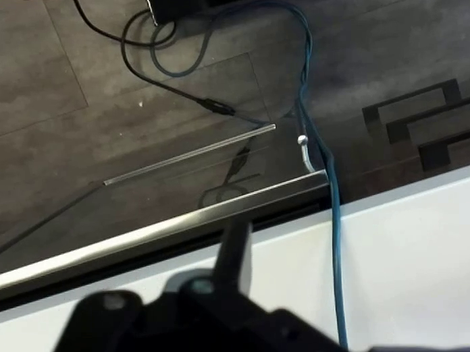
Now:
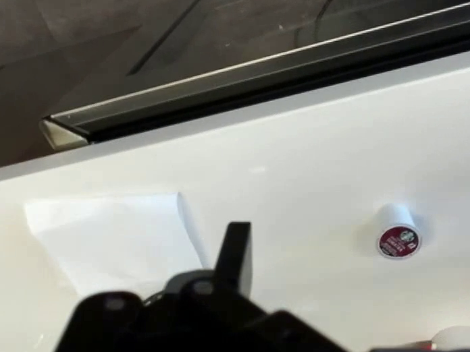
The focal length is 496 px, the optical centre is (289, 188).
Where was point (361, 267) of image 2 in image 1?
out of view
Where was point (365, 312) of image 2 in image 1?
out of view
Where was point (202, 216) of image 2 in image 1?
out of view
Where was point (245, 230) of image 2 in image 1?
on the gripper
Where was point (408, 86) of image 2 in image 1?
[164, 276]
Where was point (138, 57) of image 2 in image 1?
out of view
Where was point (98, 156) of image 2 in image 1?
out of view
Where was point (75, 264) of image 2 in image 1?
out of view
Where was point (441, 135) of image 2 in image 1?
hidden
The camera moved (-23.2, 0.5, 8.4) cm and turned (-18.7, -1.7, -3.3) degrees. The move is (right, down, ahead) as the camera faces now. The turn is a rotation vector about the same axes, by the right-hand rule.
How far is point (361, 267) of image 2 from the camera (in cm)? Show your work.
Same point in image 1: out of view, so can't triangulate
Depth by eye ≈ 58.9 cm
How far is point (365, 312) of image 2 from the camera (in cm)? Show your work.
Same point in image 1: out of view, so can't triangulate
Depth by eye ≈ 63.3 cm
